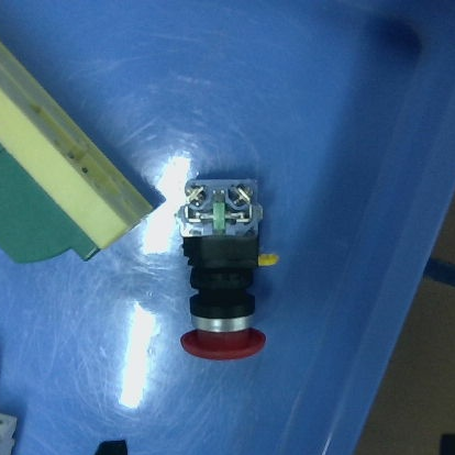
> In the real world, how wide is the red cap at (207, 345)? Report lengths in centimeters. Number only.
1
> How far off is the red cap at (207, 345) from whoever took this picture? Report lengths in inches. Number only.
9
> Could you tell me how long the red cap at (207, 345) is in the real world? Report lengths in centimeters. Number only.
4
